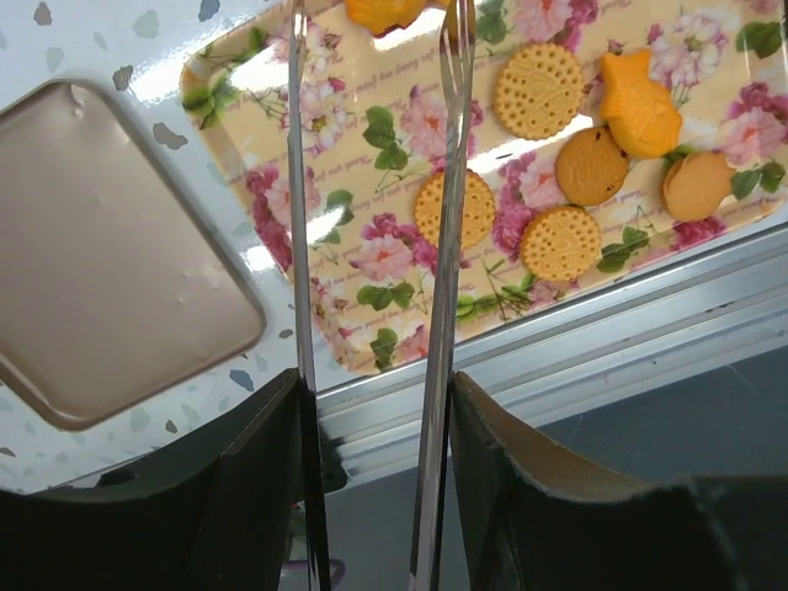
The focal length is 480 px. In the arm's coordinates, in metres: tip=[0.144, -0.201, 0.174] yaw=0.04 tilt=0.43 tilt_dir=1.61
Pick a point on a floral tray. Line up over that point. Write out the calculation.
Floral tray: at (373, 110)
Spot straight below the gripper: (385, 234)
Error right in the image ≈ -0.006 m
Error up in the image ≈ 0.070 m
Image right, in the arm's axes = (cos(yaw), sin(yaw)) = (cos(0.04), sin(0.04)) = (0.999, 0.040)
Image up, in the arm's axes = (-sin(yaw), cos(yaw)) = (-0.040, 0.999)
Move = error right × image right + error up × image up = -0.006 × (0.999, 0.040) + 0.070 × (-0.040, 0.999) = (-0.009, 0.070) m
Target = tip + move = (0.144, -0.201) + (-0.009, 0.070) = (0.135, -0.131) m
Distance to move = √((-0.009)² + 0.070²) = 0.071 m
Already lined up (within 0.02 m)? 0.071 ≥ 0.02, so no
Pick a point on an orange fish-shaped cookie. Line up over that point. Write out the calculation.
Orange fish-shaped cookie: at (642, 116)
Spot straight below the gripper: (385, 234)
Error right in the image ≈ 0.134 m
Error up in the image ≈ 0.071 m
Image right, in the arm's axes = (cos(yaw), sin(yaw)) = (cos(0.04), sin(0.04)) = (0.999, 0.040)
Image up, in the arm's axes = (-sin(yaw), cos(yaw)) = (-0.040, 0.999)
Move = error right × image right + error up × image up = 0.134 × (0.999, 0.040) + 0.071 × (-0.040, 0.999) = (0.131, 0.076) m
Target = tip + move = (0.144, -0.201) + (0.131, 0.076) = (0.275, -0.125) m
Distance to move = √(0.131² + 0.076²) = 0.151 m
Already lined up (within 0.02 m)? 0.151 ≥ 0.02, so no
